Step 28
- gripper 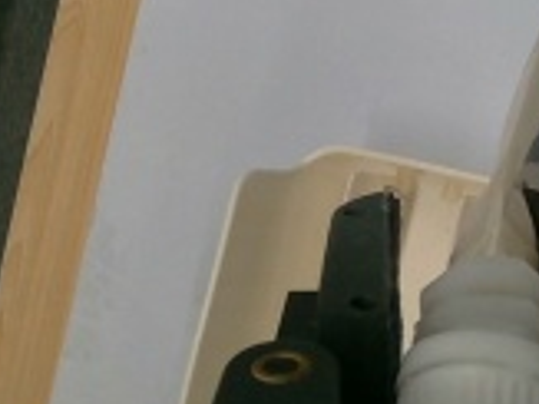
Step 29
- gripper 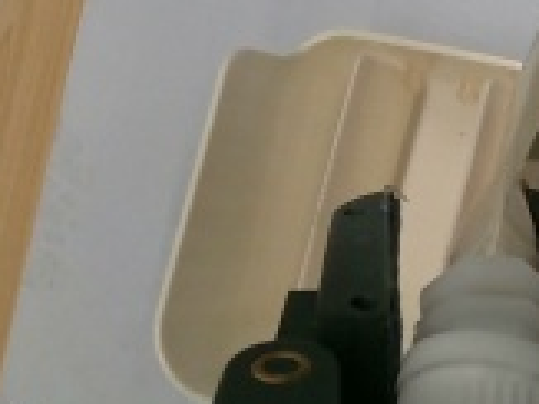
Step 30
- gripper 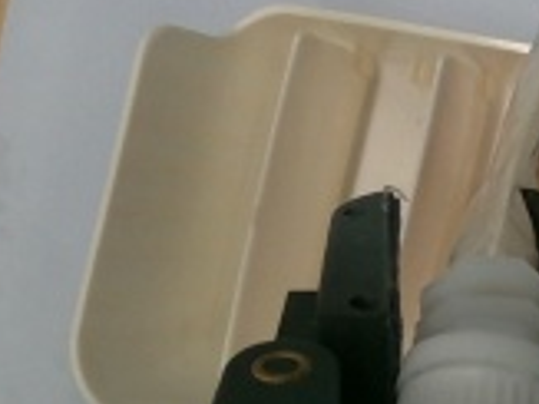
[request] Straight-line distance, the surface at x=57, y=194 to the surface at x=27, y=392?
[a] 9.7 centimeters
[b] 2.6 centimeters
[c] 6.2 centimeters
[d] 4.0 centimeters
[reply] [a] 9.7 centimeters
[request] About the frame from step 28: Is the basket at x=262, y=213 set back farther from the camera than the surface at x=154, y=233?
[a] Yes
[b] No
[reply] [b] No
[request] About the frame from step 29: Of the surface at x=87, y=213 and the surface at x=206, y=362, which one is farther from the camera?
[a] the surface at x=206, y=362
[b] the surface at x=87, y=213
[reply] [b] the surface at x=87, y=213
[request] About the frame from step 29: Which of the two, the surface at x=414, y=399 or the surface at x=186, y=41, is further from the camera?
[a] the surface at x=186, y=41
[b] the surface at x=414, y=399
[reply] [a] the surface at x=186, y=41
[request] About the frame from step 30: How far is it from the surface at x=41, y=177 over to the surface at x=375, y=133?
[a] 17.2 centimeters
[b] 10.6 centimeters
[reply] [a] 17.2 centimeters
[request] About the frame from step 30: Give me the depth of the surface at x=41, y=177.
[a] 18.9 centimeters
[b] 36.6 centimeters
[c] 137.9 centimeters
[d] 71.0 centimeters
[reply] [b] 36.6 centimeters
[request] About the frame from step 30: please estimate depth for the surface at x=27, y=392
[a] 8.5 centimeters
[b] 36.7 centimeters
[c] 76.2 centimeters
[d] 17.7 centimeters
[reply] [b] 36.7 centimeters
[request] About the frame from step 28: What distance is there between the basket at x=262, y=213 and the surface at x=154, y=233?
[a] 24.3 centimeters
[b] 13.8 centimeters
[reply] [b] 13.8 centimeters
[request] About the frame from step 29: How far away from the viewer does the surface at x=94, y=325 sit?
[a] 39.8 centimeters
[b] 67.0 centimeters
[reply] [a] 39.8 centimeters
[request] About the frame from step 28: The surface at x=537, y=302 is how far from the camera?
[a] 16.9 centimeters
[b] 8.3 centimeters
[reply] [b] 8.3 centimeters
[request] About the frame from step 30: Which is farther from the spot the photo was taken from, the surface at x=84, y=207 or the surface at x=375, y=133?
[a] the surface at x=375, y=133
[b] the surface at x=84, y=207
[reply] [b] the surface at x=84, y=207
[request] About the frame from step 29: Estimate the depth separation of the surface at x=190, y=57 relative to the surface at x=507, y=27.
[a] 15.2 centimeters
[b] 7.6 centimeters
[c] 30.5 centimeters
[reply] [b] 7.6 centimeters
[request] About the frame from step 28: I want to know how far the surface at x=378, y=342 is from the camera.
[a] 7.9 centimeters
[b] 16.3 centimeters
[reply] [a] 7.9 centimeters
